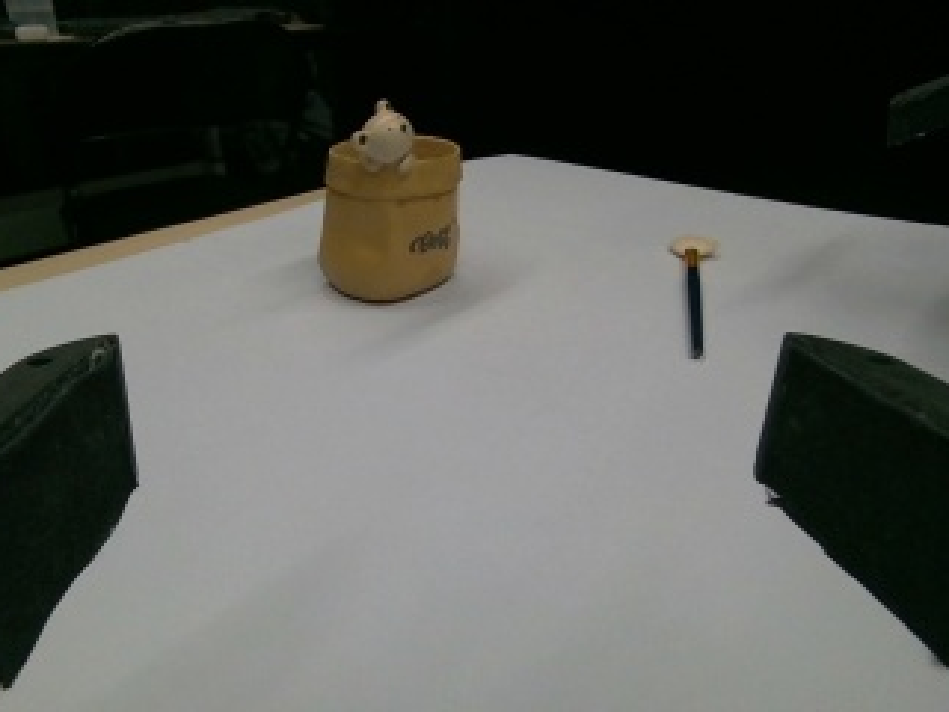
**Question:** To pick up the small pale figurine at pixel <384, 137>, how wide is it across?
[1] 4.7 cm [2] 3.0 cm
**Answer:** [2]

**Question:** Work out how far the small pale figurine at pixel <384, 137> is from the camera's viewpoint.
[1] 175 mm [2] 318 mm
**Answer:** [2]

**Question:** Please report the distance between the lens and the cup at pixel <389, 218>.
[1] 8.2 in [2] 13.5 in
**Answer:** [2]

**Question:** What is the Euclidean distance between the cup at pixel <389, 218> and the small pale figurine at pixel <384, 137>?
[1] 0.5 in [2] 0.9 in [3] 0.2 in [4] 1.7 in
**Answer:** [4]

